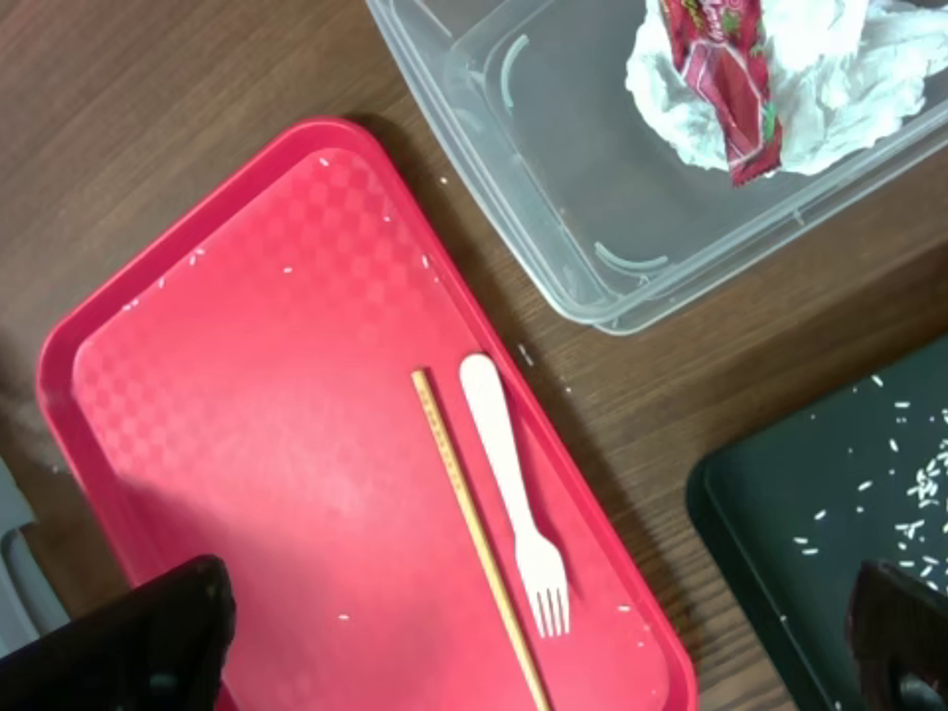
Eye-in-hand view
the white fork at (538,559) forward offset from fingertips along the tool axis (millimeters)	205
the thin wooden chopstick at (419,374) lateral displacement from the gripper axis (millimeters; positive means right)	-71
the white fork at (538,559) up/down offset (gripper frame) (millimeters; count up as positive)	-181
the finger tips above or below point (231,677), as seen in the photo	above
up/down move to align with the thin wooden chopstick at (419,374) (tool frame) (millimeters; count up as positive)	-95
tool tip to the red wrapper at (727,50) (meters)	0.276
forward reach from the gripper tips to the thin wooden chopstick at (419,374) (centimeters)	26.2
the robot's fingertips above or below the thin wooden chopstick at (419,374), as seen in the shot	below
